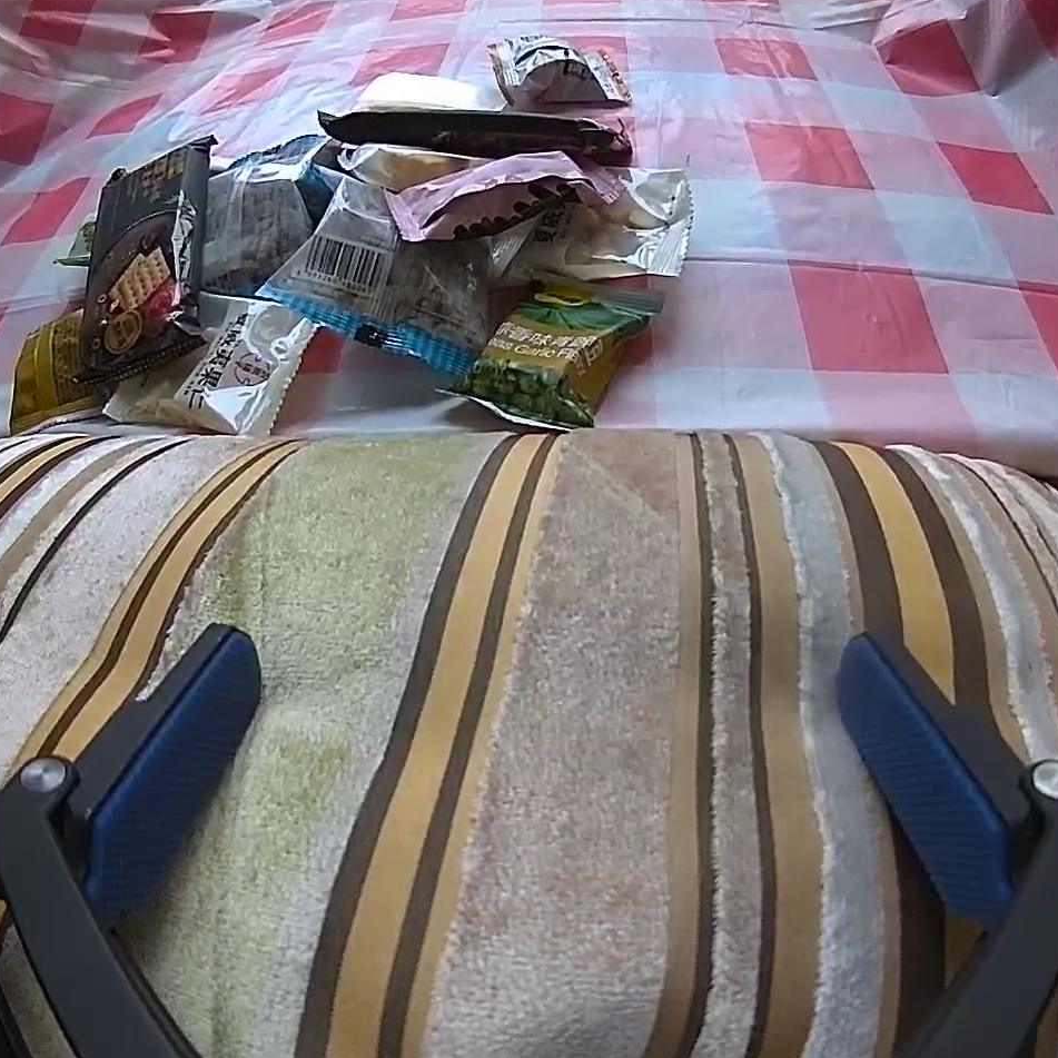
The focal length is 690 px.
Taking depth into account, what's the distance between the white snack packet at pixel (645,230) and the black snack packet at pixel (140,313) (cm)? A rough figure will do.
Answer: 20 centimeters
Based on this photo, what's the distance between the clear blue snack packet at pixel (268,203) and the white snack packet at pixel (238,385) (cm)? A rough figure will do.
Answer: 8 centimeters
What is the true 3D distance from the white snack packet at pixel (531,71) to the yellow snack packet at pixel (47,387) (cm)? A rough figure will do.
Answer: 27 centimeters
